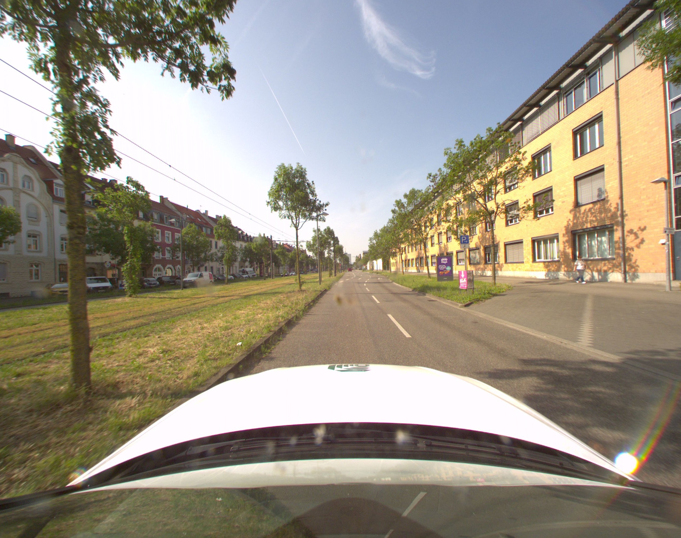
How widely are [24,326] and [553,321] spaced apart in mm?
16620

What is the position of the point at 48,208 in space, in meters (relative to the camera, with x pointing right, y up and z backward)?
(-34.47, 6.79, -29.59)

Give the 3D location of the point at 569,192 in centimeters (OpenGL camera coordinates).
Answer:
(1539, 504, -1749)

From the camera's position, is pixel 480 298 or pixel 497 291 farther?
pixel 497 291

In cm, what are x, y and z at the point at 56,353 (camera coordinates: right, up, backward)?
(-575, -170, -508)

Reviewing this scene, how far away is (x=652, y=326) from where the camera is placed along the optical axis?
18.7ft

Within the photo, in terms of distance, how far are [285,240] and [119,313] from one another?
37.9m

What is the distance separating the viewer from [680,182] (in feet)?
44.6

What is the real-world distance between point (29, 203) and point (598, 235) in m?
52.2

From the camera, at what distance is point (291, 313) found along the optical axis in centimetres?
806

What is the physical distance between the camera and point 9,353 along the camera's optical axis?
535 centimetres

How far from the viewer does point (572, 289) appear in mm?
12692

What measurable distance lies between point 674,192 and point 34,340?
2780 cm

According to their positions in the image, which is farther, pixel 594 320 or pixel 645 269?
pixel 645 269

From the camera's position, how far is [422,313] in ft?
28.5

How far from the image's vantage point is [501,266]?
25582 mm

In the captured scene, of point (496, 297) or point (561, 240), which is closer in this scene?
point (496, 297)

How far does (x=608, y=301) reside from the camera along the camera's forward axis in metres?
8.96

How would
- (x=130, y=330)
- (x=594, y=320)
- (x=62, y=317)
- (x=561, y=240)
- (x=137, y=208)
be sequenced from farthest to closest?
(x=561, y=240), (x=137, y=208), (x=62, y=317), (x=130, y=330), (x=594, y=320)

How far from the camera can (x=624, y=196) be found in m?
14.0

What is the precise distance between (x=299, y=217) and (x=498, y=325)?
45.0ft

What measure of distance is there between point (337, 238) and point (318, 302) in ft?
101

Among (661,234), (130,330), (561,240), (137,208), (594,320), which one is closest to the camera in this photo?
(594,320)
